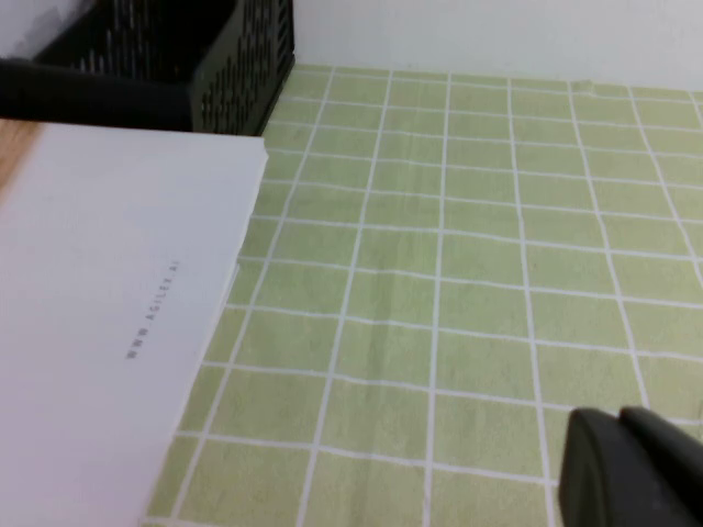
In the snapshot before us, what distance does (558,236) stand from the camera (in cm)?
40.0

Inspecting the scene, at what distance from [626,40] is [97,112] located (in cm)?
40.3

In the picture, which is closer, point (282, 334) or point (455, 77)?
point (282, 334)

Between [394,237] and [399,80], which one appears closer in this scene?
[394,237]

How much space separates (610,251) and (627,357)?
8.1 cm

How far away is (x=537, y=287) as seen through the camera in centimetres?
36.7

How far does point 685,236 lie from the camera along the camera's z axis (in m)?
0.404

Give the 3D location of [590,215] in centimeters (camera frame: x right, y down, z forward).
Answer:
(15.4, -3.5, 41.6)

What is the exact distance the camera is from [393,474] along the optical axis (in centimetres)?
28.1

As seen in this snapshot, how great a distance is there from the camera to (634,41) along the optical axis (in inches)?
20.30

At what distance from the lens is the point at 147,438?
8.19 inches

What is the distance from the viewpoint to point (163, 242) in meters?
0.264

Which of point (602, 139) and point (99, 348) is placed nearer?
point (99, 348)

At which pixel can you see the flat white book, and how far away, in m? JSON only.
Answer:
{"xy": [100, 318], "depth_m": 0.238}

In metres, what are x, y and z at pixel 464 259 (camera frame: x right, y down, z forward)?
(0.070, -0.007, 0.383)

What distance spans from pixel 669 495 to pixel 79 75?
300 mm

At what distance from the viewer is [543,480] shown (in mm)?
282

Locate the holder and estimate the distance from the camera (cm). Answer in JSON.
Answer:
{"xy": [221, 66], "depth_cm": 36.1}

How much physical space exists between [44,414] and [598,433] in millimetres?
174
